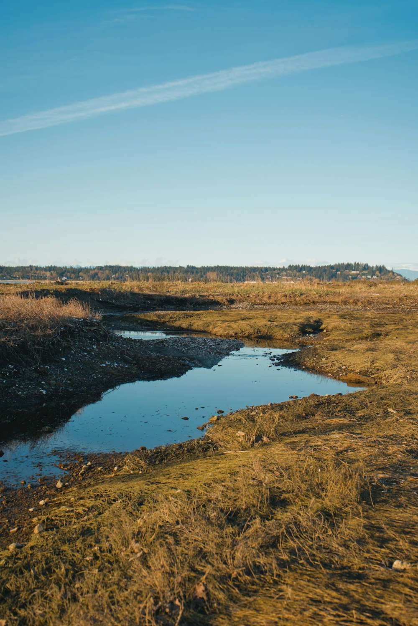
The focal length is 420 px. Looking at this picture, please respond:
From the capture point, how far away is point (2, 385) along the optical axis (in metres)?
11.0

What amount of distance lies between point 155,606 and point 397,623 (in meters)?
1.69

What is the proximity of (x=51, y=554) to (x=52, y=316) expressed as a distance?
11.0 meters

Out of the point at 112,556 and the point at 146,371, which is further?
the point at 146,371

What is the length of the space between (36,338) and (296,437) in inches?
356

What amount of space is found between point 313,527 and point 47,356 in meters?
10.6

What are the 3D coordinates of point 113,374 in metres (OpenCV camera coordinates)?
(-3.15, 2.04, 13.74)

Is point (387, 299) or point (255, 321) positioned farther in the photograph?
point (387, 299)

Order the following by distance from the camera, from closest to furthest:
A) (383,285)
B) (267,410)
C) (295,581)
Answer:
(295,581) < (267,410) < (383,285)

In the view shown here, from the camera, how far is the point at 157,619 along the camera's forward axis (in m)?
3.00

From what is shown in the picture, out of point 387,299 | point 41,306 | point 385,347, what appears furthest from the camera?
point 387,299

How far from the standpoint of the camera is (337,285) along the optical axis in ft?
203

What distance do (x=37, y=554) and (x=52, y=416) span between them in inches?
252

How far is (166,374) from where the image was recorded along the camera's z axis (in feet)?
48.5

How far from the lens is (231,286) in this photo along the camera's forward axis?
6556cm

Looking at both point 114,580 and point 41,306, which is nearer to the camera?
point 114,580

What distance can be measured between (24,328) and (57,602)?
10737 mm

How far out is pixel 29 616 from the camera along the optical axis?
3.25 meters

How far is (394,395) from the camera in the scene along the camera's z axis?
1026 centimetres

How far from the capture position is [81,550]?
13.5 ft

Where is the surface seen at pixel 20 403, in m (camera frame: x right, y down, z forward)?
(-4.82, 2.32, 10.71)

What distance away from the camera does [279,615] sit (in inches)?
116

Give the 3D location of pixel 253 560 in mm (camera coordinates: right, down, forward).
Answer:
(378, 2106, 3555)
